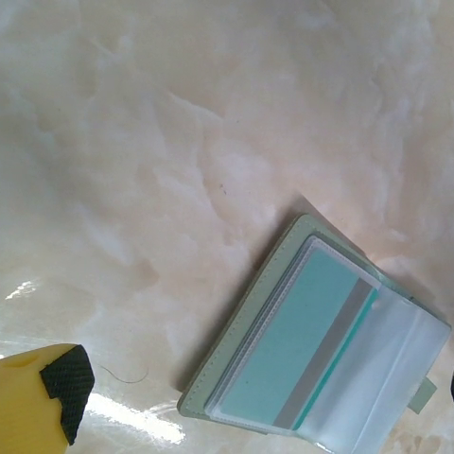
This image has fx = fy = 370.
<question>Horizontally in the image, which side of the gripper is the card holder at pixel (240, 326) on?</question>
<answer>left</answer>
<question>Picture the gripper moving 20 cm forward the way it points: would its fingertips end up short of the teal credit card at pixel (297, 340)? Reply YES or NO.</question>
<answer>NO</answer>
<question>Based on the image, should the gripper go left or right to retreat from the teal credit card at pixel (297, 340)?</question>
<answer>left</answer>
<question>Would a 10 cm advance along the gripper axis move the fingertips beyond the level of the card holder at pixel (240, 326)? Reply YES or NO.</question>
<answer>YES</answer>
